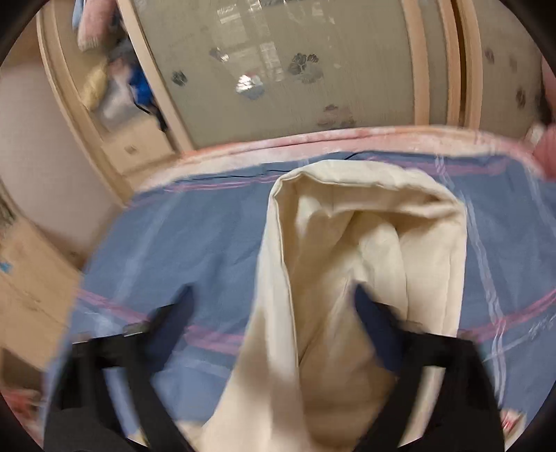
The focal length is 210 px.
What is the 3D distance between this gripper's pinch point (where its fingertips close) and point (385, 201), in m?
0.110

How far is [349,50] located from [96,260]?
92.5 cm

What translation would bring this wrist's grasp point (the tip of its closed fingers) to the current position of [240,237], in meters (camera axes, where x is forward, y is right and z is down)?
(0.223, -0.058, -0.019)

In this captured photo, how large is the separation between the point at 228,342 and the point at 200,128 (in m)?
0.670

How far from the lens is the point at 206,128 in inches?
25.58

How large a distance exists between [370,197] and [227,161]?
50.1cm

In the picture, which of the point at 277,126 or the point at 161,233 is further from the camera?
the point at 277,126

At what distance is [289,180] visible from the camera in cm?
13.2

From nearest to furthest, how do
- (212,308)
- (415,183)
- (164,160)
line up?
(415,183)
(212,308)
(164,160)

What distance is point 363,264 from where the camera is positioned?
0.645ft

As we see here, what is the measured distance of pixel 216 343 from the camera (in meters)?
0.229

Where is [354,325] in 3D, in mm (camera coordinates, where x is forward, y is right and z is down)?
(161, 68, 85)

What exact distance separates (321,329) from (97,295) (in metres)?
0.498

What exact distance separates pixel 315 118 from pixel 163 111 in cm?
51.3

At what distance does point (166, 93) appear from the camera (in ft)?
1.768

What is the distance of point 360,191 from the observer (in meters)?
0.148

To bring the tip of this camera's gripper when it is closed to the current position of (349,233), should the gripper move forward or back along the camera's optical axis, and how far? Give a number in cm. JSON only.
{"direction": "forward", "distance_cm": 7.2}

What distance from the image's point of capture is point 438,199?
0.154 meters

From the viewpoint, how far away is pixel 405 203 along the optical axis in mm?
161

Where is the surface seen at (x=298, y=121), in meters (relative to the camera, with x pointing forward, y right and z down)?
(0.603, 0.072, -0.325)

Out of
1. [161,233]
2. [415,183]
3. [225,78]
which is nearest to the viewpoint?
[415,183]

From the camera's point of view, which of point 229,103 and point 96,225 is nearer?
point 229,103

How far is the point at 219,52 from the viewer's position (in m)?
0.446

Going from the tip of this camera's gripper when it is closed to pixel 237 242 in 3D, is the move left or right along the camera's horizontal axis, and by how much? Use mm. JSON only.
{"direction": "left", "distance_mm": 64}

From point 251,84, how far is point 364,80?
32.8 centimetres

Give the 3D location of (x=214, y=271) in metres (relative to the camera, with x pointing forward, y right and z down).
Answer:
(0.316, -0.094, 0.068)
